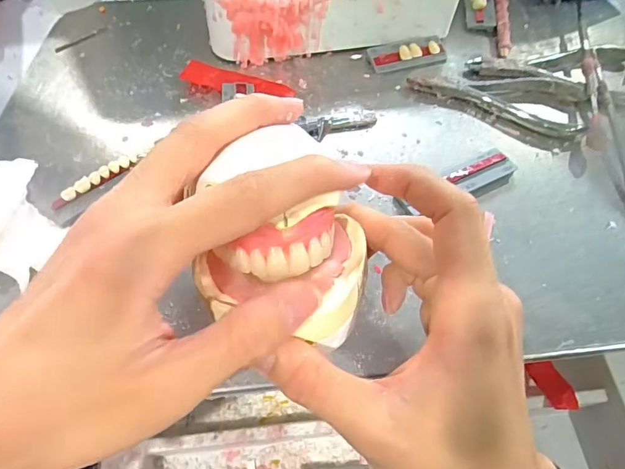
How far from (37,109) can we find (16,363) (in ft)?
0.800

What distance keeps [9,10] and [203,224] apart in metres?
0.371

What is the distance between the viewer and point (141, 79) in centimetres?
32.5

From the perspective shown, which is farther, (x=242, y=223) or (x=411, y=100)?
(x=411, y=100)

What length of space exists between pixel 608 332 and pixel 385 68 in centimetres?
23.0

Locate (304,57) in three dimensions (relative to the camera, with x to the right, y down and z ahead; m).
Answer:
(-0.007, -0.138, 0.347)

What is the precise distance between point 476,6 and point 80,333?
1.284ft

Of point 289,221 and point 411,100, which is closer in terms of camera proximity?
point 289,221

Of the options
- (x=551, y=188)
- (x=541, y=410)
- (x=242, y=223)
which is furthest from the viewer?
(x=541, y=410)

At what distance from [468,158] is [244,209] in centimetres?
21.4

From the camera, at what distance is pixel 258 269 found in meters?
0.161

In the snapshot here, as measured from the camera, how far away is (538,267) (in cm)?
27.3

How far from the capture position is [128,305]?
0.417 ft

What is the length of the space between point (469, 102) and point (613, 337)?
0.181 m

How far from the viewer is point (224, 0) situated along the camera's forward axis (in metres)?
0.297

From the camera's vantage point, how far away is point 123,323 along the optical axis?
12.8cm

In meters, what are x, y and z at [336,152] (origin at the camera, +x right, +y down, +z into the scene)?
(0.016, -0.056, 0.304)

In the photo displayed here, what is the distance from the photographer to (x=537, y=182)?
30.2cm

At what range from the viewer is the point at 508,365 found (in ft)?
0.523

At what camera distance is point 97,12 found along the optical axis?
0.361 meters

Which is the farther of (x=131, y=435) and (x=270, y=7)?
(x=270, y=7)

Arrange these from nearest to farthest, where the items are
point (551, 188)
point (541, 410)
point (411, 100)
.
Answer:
point (551, 188)
point (411, 100)
point (541, 410)

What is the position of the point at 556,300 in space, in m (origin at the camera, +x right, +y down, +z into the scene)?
(0.142, 0.039, 0.265)
